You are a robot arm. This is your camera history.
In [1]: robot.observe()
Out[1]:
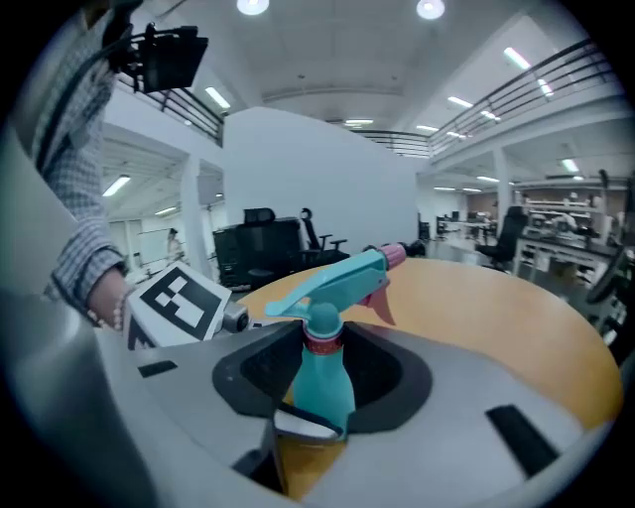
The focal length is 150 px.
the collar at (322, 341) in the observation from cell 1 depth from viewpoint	0.09 metres
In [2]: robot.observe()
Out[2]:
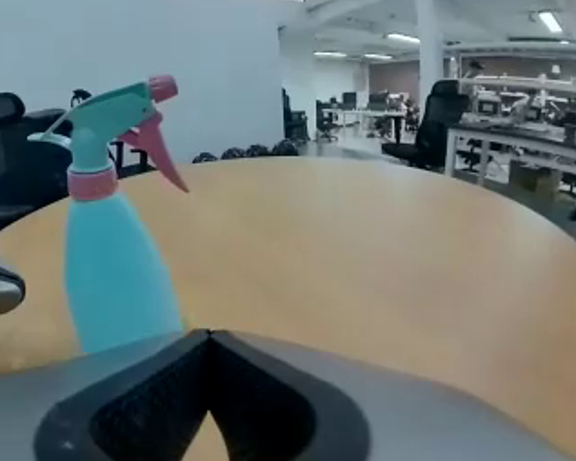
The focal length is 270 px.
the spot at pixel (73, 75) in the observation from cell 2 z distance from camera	1.57 metres
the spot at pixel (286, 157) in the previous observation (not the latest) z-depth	2.30 metres
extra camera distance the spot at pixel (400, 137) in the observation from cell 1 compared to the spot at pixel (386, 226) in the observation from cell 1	0.92 metres
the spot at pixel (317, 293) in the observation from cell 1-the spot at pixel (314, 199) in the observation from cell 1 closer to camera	the spot at pixel (317, 293) in the observation from cell 1
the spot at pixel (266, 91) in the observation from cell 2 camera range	3.01 metres
